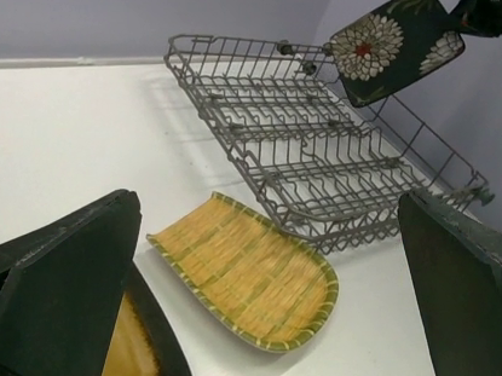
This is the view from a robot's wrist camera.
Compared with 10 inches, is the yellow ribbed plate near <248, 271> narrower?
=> yes
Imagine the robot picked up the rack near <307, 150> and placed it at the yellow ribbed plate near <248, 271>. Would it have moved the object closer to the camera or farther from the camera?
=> closer
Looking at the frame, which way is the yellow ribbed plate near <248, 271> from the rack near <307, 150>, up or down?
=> down
